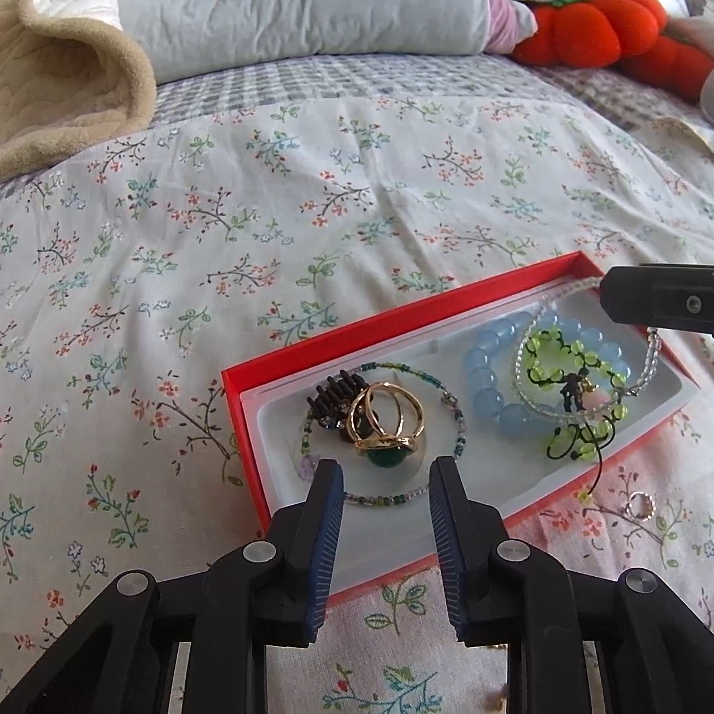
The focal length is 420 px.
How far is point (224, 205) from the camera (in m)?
0.319
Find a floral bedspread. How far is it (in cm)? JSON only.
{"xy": [92, 307], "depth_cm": 25.3}
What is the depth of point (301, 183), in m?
0.322
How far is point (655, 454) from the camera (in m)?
0.185
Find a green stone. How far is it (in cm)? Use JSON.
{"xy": [381, 457], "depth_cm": 14.2}
